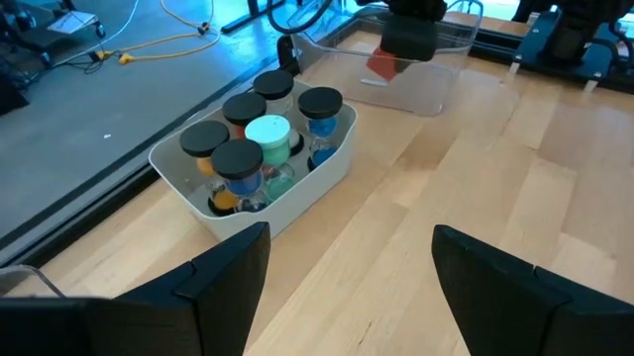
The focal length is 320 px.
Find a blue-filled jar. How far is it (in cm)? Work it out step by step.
Position in the image: (236, 156)
Edge pixels: (221, 177), (262, 173)
Size in pixels = √((262 - 221)² + (177 - 173)²) = 41 px
Physical size ≈ 3.6 cm
Depth = focal length × physical size / size in pixels = 320 × 3.6 / 41 = 28.1 cm
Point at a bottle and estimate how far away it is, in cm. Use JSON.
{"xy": [205, 134], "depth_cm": 30.8}
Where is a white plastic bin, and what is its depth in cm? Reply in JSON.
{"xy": [172, 163], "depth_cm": 35.0}
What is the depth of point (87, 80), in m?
2.33
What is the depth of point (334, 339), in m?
0.27
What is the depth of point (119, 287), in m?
0.32
